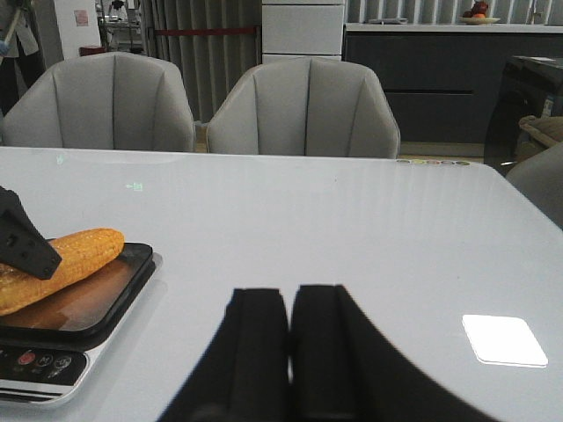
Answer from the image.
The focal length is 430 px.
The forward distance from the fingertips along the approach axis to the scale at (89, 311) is 20.7cm.
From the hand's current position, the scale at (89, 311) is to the left.
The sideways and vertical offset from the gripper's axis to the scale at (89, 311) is 16.2cm to the left and 14.2cm down.
